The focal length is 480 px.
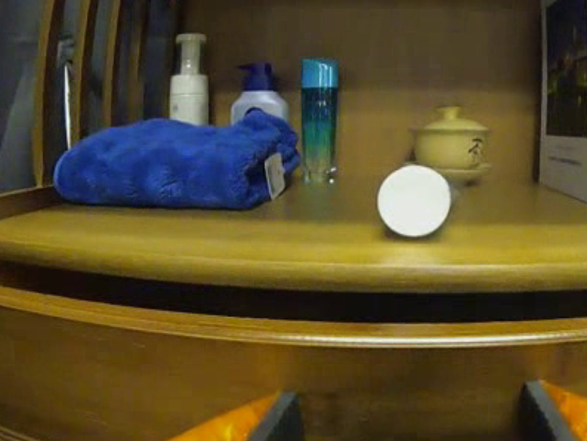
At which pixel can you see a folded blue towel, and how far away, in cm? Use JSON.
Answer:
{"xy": [179, 163], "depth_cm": 34.2}

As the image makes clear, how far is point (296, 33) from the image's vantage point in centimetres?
54.8

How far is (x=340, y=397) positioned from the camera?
0.491ft

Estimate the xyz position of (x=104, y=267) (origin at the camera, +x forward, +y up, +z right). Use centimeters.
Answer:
(22.3, -2.7, -9.5)

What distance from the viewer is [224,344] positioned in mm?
156

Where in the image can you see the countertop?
(394, 253)

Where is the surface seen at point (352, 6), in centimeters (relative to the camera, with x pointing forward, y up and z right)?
(52.3, 29.6, 6.0)

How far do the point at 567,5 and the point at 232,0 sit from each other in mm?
409

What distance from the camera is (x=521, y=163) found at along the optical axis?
0.51 m

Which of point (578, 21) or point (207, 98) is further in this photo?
point (207, 98)

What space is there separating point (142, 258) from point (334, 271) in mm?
92

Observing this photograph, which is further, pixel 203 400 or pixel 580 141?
pixel 580 141

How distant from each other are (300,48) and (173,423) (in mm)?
509

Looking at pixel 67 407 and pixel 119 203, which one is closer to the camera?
pixel 67 407

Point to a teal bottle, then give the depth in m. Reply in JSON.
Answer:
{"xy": [320, 116], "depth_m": 0.522}

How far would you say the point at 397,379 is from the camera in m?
0.14

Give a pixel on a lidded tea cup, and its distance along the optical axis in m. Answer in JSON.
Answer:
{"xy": [453, 141], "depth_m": 0.443}

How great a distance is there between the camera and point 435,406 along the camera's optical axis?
144 mm

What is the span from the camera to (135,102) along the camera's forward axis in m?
0.52

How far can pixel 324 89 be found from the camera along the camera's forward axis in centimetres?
51.6

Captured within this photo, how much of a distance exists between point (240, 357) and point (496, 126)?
18.54 inches
